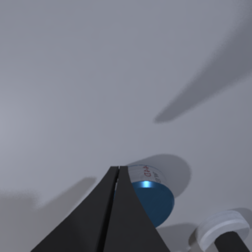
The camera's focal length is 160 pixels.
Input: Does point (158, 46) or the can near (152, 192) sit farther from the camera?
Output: can near (152, 192)
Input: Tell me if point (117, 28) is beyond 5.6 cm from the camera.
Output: Yes
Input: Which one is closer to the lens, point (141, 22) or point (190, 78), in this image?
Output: point (141, 22)
